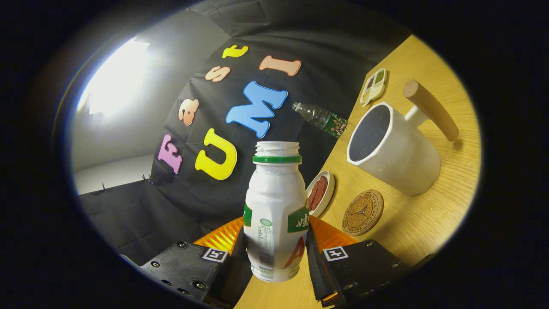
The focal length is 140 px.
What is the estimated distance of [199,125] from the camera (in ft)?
2.774

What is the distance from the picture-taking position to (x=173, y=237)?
0.590 metres

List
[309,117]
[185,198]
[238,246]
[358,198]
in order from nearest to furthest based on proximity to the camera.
[238,246]
[358,198]
[309,117]
[185,198]

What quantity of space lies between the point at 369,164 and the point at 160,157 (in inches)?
55.47

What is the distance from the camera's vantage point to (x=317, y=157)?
729 millimetres

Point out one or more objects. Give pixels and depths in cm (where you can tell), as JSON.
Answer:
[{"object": "round cork coaster", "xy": [363, 213], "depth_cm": 19.9}, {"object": "white cup", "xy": [392, 147], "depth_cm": 9.2}, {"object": "small divided tray", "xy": [373, 86], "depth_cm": 34.7}, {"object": "small white dish", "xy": [320, 193], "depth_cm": 39.8}, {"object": "white plastic bottle", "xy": [275, 206], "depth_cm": 9.2}, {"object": "clear water bottle", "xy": [321, 118]}]

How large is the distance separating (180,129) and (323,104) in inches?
40.65

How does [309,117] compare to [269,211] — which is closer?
[269,211]

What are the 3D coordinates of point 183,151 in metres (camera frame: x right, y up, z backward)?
(-0.714, 0.074, -0.879)

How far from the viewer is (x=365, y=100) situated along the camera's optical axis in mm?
392

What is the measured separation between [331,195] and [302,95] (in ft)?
2.116

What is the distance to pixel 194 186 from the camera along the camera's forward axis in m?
0.859

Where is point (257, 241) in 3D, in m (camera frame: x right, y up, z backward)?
(-0.018, -0.075, -0.095)

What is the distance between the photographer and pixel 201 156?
33.42 inches

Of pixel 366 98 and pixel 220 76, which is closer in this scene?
pixel 366 98

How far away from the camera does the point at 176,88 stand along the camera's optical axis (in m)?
0.870

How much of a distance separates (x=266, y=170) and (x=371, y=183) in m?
0.230

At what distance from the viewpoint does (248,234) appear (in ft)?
0.328
